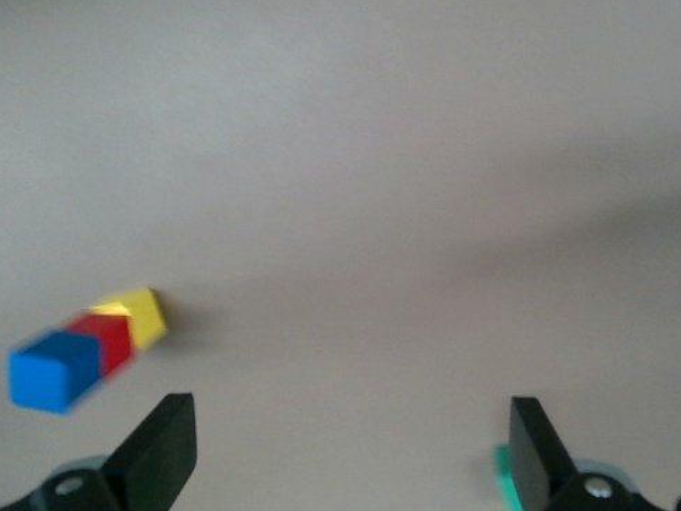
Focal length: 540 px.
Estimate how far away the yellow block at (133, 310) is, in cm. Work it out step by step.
Physical size ≈ 6.5 cm
Edge pixels: (114, 295), (162, 334)
Apparent size = sqrt((162 - 114)^2 + (334 - 295)^2) = 62 px
Distance from the camera = focal length * physical size / apparent size = 540 * 6.5 / 62 = 56.6 cm
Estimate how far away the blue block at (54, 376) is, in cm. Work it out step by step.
Physical size ≈ 7.0 cm
Edge pixels: (54, 331), (54, 411)
Apparent size = 411 - 331 = 80 px
Distance from the camera = focal length * physical size / apparent size = 540 * 7.0 / 80 = 47.2 cm
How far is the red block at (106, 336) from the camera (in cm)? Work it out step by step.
Physical size ≈ 6.1 cm
Edge pixels: (88, 313), (126, 362)
Apparent size = sqrt((126 - 88)^2 + (362 - 313)^2) = 62 px
Distance from the camera = focal length * physical size / apparent size = 540 * 6.1 / 62 = 53.1 cm
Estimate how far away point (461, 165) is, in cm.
50.6
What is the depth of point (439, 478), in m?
0.587
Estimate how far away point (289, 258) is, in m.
0.547
